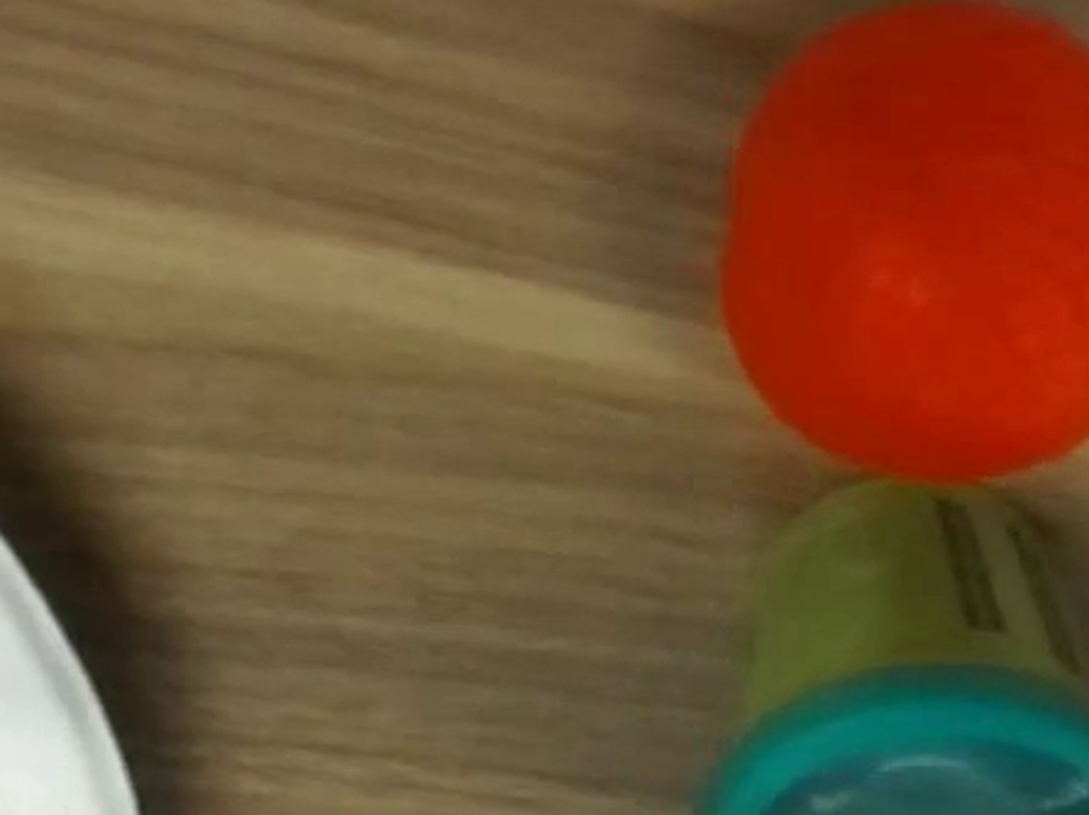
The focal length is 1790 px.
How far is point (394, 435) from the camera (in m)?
0.209
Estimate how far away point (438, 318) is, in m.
0.200
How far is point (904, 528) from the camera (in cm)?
20.0
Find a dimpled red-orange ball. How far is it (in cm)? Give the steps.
Location: (951, 274)
Edge pixels: (953, 1), (953, 479)
Apparent span = 479 − 1 = 478 px
True span ≈ 4.2 cm
Distance from the camera = focal length × true span / apparent span = 1790 × 4.2 / 478 = 15.7 cm
